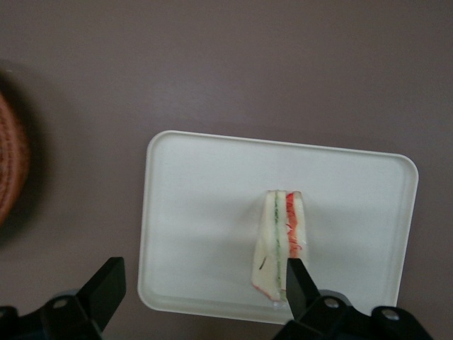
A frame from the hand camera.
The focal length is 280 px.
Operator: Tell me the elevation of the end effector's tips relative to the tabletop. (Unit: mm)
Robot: 234 millimetres
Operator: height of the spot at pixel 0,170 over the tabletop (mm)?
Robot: 17 millimetres
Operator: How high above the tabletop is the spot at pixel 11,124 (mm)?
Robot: 60 millimetres
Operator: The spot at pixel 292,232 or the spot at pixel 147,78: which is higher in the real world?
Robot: The spot at pixel 292,232
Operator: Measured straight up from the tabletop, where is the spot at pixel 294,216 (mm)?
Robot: 27 millimetres
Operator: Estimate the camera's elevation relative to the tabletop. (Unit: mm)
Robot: 391 millimetres
